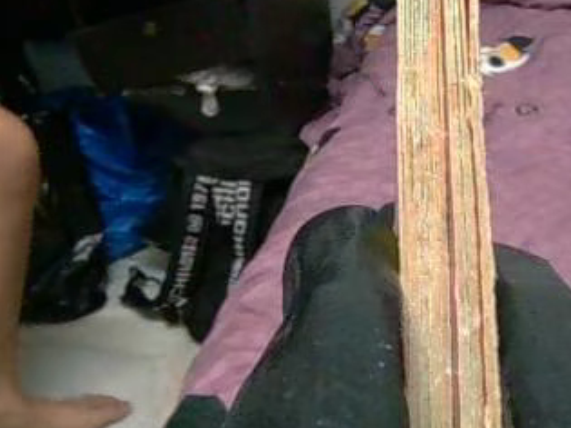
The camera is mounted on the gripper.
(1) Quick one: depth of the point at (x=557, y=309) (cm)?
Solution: The camera is 7.2 centimetres from the point at (x=557, y=309).
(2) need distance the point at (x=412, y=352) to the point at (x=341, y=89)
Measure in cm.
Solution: Best guess: 132.2 centimetres.
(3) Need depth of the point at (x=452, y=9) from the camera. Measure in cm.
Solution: The point at (x=452, y=9) sits about 9.7 centimetres away.
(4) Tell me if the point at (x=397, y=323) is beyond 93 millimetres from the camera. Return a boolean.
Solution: false
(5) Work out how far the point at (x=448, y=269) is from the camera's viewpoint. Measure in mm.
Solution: Roughly 74 millimetres.
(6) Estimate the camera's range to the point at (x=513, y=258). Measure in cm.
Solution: It's roughly 8.4 centimetres from the lens.
